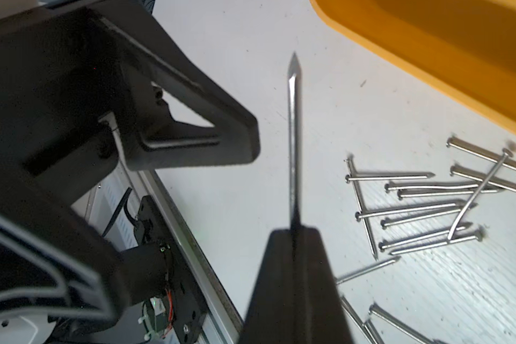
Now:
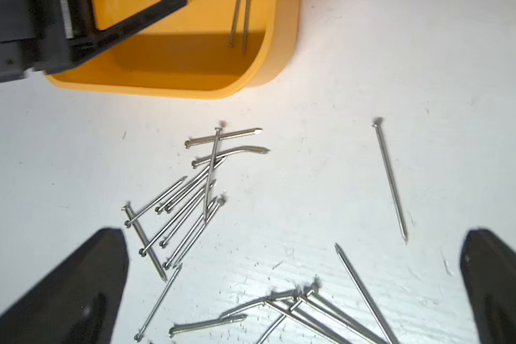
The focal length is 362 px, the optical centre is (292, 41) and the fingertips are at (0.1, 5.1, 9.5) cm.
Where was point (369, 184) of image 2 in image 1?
out of view
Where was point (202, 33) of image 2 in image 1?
out of view
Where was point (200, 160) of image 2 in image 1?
[463, 171]
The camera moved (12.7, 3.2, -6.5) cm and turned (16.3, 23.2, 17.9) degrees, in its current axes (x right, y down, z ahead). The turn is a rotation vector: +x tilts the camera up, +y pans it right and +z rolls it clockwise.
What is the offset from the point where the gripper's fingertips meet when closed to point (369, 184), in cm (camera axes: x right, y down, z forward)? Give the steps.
In image 1: out of view, so can't triangulate
Estimated depth ≈ 25.9 cm
Right of the camera ≈ 5.5 cm
Down from the camera ≈ 9.5 cm
Offset = (right, down, depth) - fingertips = (5.5, 9.5, 25.9) - (0.1, 5.1, 9.5) = (5.4, 4.4, 16.4) cm
If I closed now, would that point be between the fingertips? no
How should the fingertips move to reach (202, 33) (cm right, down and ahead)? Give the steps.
In image 1: out of view, so can't triangulate
Estimated depth ≈ 33.2 cm
Right of the camera = (x - centre x) × depth / focal length = (202 - 292) × 33.2 / 362 = -8.3 cm
Down from the camera = (y - centre y) × depth / focal length = (33 - 41) × 33.2 / 362 = -0.7 cm
Offset = (right, down, depth) - fingertips = (-8.3, -0.7, 33.2) - (0.1, 5.1, 9.5) = (-8.4, -5.8, 23.7) cm
If I closed now, would that point be between the fingertips? no
